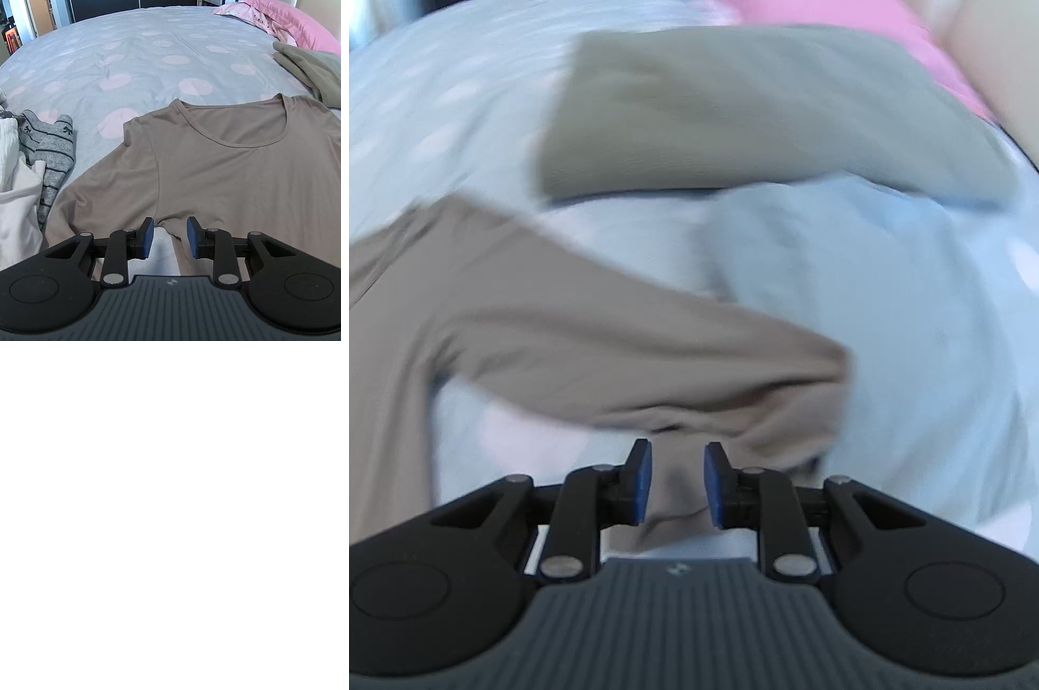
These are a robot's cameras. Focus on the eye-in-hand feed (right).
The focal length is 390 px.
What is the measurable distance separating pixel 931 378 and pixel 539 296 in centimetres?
27.8

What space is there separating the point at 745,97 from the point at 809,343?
233 millimetres

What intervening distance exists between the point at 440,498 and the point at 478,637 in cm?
22.4

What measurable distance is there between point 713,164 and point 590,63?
18.6cm

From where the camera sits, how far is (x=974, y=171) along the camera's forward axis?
12.61 inches

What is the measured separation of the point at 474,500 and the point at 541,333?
196 millimetres

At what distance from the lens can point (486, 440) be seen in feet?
0.734

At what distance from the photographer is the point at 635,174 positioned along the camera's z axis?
291 millimetres

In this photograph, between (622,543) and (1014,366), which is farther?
(1014,366)

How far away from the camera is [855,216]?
0.960ft

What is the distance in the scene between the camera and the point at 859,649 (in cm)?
3.6

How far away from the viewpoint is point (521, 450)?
0.223m

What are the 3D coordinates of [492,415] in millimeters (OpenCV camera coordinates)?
(-131, 45, 231)

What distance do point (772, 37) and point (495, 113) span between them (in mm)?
348

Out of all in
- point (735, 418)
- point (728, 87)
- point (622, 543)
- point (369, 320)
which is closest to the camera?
point (622, 543)

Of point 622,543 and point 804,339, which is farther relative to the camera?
point 804,339

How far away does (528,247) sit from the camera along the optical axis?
0.285 meters

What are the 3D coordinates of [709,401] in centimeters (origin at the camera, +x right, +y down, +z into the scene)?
(0.9, 3.3, 22.9)

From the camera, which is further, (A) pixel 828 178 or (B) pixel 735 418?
(A) pixel 828 178

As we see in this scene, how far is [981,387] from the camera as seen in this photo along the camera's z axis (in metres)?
0.230

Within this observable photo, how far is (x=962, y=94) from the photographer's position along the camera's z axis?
45.4cm

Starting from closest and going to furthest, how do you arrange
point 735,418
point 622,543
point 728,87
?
point 622,543, point 735,418, point 728,87

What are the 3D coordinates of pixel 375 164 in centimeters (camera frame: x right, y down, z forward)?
(-41.2, -24.3, 35.2)
